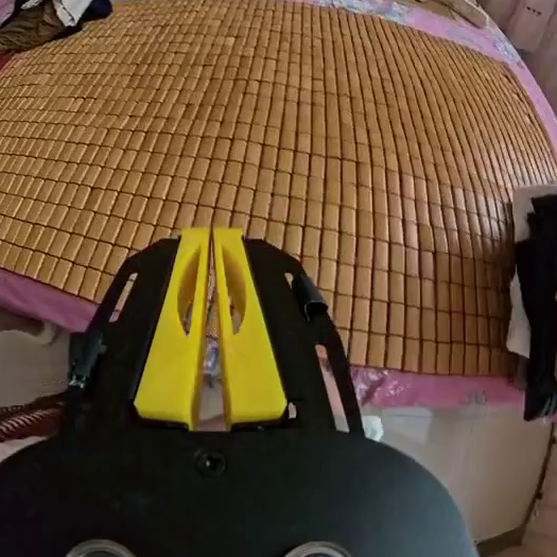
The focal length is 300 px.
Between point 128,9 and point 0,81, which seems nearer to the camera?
point 0,81

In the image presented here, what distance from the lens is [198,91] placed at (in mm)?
432

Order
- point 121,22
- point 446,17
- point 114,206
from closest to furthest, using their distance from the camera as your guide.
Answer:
point 114,206
point 121,22
point 446,17

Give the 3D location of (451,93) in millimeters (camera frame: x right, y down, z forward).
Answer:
(402, -372, 523)

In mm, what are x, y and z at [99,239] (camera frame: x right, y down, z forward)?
(-234, -46, 340)

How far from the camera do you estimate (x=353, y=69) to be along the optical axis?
1.628 ft

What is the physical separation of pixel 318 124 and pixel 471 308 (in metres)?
0.357

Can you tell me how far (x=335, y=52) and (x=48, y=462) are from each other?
2.315ft

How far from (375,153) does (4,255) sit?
590 mm

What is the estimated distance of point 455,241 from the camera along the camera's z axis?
412 millimetres

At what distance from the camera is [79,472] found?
4.1cm

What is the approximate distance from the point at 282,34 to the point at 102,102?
1.359 ft

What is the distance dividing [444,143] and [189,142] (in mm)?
445

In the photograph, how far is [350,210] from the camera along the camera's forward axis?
399 millimetres

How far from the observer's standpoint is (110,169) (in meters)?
0.369

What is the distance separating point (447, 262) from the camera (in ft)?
1.313

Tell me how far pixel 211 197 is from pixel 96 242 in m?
0.168

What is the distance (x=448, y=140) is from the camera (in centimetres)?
47.2

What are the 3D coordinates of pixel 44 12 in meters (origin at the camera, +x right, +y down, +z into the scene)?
(-0.575, -0.677, 0.390)

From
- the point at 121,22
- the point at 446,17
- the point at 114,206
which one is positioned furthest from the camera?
the point at 446,17

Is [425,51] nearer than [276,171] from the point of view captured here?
No

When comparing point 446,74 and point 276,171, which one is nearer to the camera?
point 276,171

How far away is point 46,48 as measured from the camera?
0.438 metres
